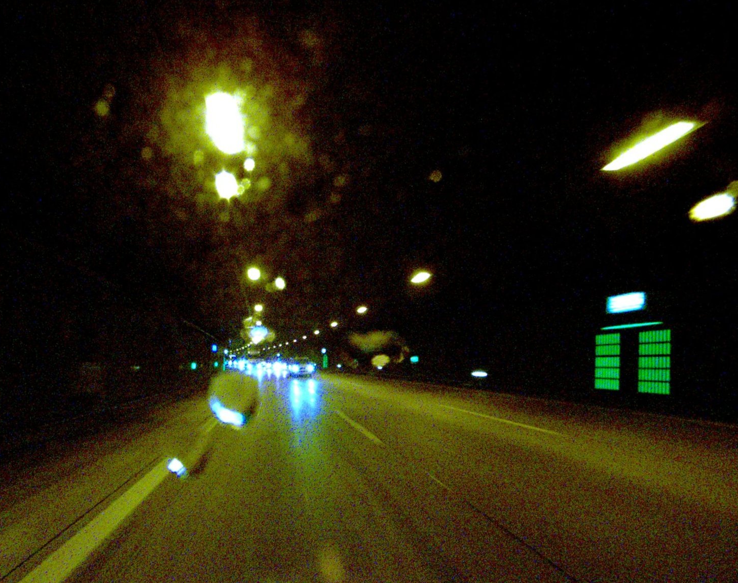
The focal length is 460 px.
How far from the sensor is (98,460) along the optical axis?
7230 millimetres

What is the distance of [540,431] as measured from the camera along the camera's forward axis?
10.2 m

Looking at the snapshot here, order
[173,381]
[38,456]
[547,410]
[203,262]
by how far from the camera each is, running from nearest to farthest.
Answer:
[38,456] < [547,410] < [203,262] < [173,381]

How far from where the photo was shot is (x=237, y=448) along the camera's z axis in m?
8.31

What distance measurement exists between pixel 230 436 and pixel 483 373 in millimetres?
17256

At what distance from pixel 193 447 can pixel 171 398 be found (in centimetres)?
1250

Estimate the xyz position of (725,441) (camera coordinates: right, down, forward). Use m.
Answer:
(5.96, 2.65, 8.96)

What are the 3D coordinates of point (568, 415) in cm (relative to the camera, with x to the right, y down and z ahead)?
(490, 321, 1257)

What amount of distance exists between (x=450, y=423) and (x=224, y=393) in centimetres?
1598

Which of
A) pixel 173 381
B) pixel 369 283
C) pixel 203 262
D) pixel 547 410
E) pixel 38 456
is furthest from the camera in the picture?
pixel 173 381

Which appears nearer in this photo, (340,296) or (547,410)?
(547,410)

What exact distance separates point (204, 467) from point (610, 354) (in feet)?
45.3

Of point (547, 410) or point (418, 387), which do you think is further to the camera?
point (418, 387)

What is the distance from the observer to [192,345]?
98.8ft

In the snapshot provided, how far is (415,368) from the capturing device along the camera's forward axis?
34.9 m

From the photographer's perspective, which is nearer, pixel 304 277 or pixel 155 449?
pixel 155 449

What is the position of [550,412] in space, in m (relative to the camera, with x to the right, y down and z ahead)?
(4.72, 3.31, 13.24)

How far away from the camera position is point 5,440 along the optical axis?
7663mm

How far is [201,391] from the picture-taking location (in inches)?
1029

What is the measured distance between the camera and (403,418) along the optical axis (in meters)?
12.5

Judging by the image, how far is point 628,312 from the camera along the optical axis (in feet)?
50.3

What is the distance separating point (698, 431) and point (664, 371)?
4.63 metres

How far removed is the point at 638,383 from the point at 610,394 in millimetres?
1040
